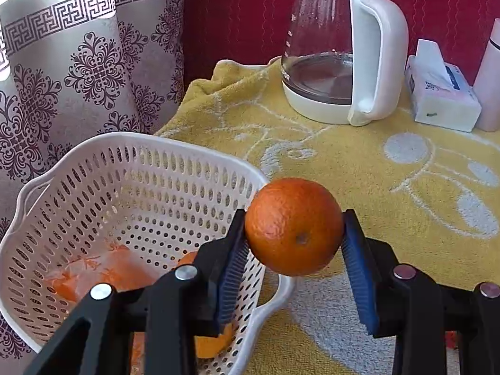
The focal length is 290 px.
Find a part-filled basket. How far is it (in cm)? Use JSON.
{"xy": [58, 185], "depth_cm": 15.7}
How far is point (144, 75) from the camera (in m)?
0.606
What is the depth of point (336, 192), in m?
0.260
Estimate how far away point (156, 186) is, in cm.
21.2
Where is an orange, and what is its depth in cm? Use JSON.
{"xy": [293, 226], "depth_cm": 9.5}
